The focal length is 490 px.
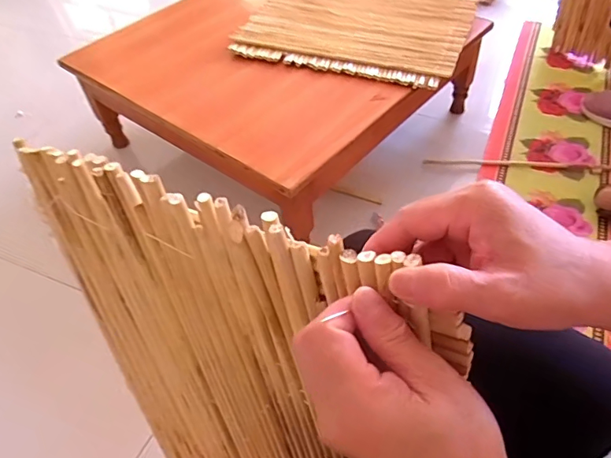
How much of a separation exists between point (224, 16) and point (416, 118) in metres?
0.544

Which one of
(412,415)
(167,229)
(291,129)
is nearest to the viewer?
(412,415)

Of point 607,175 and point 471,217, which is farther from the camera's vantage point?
point 607,175

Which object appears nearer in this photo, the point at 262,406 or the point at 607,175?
the point at 262,406

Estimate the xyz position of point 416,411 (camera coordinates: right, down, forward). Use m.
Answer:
(0.049, 0.081, 0.206)

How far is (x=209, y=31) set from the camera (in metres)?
1.141

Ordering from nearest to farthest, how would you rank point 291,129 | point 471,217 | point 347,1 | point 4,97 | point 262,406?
point 471,217 < point 262,406 < point 291,129 < point 347,1 < point 4,97

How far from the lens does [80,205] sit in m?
0.444

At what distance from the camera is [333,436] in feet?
0.731

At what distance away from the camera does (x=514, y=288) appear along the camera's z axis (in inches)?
8.52

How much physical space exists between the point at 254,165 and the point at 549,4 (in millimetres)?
1591

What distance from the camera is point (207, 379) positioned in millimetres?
470

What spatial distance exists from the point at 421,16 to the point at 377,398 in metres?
1.116

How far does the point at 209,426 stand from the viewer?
53.1cm

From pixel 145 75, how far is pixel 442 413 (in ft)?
3.310

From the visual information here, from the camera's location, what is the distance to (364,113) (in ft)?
3.102

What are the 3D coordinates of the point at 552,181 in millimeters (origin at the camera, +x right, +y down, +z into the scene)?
(572, -108, 1094)

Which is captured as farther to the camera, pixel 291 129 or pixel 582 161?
pixel 582 161

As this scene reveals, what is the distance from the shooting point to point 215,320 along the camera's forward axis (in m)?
0.401

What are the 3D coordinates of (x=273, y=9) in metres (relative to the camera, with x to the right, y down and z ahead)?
(-0.071, -0.513, 1.191)

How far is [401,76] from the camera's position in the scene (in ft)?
3.253

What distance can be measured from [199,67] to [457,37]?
56.1 centimetres

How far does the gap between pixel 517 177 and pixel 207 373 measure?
0.910 metres
